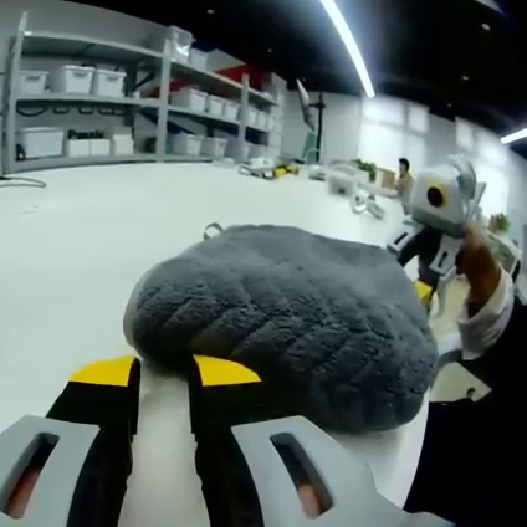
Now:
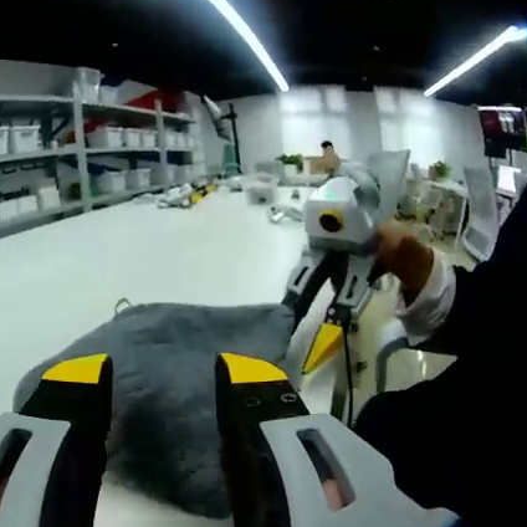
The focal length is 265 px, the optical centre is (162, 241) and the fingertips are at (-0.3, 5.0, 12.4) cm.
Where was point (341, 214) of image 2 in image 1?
[446, 191]
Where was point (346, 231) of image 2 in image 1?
[446, 209]
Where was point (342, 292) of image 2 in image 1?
[433, 262]
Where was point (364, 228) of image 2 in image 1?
[461, 211]
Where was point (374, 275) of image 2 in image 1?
[458, 261]
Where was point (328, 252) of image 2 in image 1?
[426, 227]
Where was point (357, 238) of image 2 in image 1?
[454, 218]
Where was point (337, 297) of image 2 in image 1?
[427, 267]
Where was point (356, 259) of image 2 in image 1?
[448, 238]
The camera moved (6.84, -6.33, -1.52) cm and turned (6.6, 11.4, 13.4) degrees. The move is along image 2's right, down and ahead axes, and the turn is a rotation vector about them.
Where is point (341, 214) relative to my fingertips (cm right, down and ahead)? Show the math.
Match in image 1: (446, 191)
Lens distortion: too large to triangulate
Depth by eye ≈ 20.0 cm
Right of the camera ≈ 16.3 cm
Down from the camera ≈ -2.5 cm
From the fingertips = (right, down, depth) − fingertips = (16.3, -2.5, 20.0) − (-0.3, 5.0, 12.4) = (16.6, -7.5, 7.6) cm
Between the fingers? no
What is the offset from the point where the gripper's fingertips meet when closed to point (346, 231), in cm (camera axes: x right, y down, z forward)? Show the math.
Match in image 1: (446, 209)
Lens distortion: too large to triangulate
Depth by eye ≈ 20.6 cm
Right of the camera ≈ 17.4 cm
Down from the camera ≈ -0.9 cm
From the fingertips = (right, down, depth) − fingertips = (17.4, -0.9, 20.6) − (-0.3, 5.0, 12.4) = (17.7, -5.9, 8.2) cm
Between the fingers? no
